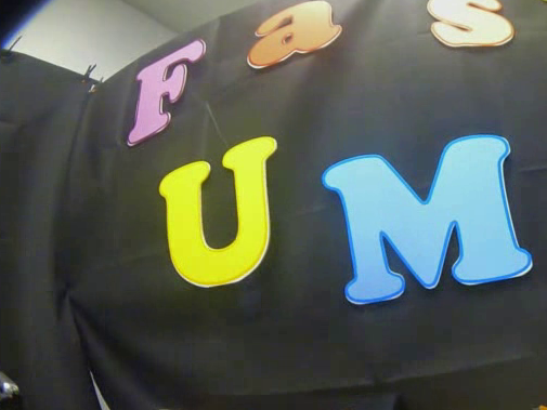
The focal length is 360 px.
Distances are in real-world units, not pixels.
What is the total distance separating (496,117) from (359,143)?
0.25 m

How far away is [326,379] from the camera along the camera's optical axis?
585 mm

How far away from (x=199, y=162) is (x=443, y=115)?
0.50 metres

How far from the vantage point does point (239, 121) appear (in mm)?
726

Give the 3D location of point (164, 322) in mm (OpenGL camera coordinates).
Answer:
(-292, -289, -779)

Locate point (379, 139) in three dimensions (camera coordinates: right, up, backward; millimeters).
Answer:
(177, 135, -584)

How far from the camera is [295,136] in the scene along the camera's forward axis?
0.66 meters

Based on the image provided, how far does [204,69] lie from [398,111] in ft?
1.68

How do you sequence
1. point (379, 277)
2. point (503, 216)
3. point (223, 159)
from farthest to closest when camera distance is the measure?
1. point (223, 159)
2. point (379, 277)
3. point (503, 216)

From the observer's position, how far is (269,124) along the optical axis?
2.259ft

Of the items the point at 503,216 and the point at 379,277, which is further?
the point at 379,277

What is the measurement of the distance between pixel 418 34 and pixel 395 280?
556 mm

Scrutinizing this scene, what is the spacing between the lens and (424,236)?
524 mm

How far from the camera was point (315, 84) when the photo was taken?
659mm

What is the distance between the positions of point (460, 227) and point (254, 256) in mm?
384

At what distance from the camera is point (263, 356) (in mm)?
650

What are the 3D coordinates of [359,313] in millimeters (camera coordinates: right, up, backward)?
(144, -215, -565)

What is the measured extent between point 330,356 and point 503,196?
0.46 meters

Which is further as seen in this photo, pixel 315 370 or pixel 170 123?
pixel 170 123

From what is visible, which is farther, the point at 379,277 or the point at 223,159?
the point at 223,159

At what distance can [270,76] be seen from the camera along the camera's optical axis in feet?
2.34

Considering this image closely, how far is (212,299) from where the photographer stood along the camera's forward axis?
712 millimetres

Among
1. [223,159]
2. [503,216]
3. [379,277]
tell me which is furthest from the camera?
[223,159]
